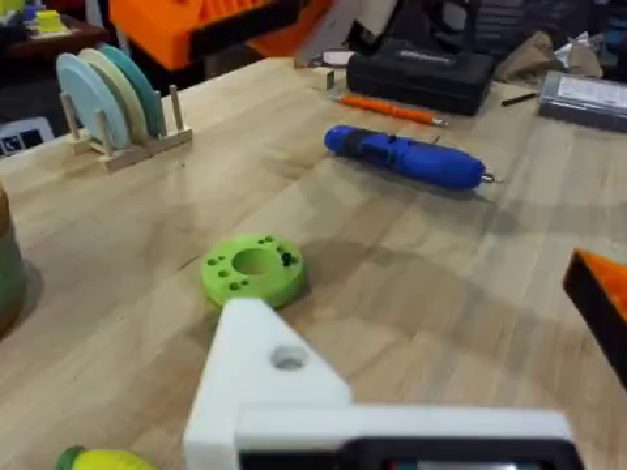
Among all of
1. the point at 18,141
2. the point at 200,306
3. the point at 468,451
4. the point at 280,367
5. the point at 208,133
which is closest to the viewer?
the point at 468,451

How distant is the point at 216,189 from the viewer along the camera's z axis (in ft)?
1.819

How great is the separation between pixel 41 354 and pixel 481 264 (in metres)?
0.376

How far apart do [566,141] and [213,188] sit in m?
0.520

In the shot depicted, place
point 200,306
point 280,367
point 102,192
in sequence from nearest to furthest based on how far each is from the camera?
point 280,367 < point 200,306 < point 102,192

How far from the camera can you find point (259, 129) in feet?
2.278

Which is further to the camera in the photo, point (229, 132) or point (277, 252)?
point (229, 132)

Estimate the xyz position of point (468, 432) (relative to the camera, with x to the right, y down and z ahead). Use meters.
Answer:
(0.032, 0.041, 0.096)

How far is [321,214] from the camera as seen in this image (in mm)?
516

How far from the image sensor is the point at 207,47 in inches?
8.48

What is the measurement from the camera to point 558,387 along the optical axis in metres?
0.337

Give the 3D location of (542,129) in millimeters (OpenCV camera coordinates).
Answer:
(362, -166, 727)

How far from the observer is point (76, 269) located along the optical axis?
438 mm

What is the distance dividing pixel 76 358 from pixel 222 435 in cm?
29.3

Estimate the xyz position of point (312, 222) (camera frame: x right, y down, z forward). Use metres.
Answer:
(0.000, -0.013, 0.504)

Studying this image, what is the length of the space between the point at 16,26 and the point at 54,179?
104.5cm

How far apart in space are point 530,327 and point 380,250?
0.508 feet

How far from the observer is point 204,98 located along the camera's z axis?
0.784 metres

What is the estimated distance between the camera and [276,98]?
796 mm

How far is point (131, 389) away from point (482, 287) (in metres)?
0.299

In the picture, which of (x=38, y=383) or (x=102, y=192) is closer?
(x=38, y=383)

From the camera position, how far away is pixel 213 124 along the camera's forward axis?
0.702m
